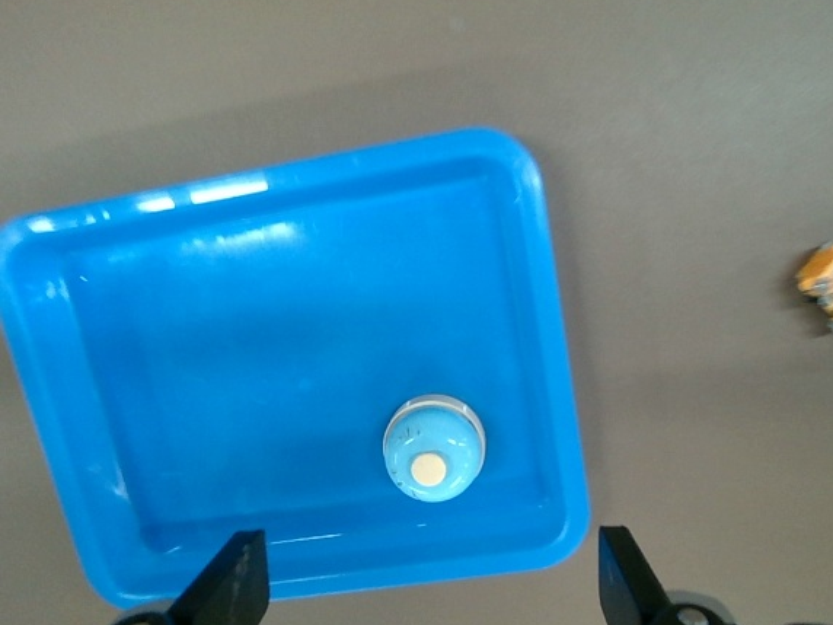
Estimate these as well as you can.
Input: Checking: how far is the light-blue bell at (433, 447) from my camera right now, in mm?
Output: 325 mm
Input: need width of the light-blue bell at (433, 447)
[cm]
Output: 6.2 cm
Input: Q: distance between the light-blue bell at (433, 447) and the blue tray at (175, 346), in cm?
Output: 18.2 cm
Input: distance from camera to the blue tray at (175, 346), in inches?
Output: 14.2 in
